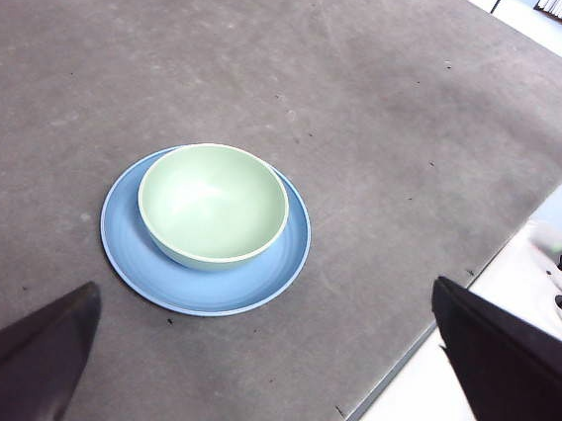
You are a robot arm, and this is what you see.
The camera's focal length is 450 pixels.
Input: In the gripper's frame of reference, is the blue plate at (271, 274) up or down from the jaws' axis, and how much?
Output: down 16.0 centimeters
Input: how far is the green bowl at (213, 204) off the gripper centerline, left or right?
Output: left 6.0 centimeters
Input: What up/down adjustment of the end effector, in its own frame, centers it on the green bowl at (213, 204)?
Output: down 11.4 centimeters
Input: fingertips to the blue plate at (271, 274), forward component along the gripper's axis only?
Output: 26.7 centimeters
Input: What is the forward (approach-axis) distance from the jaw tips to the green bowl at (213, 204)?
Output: 33.2 centimeters
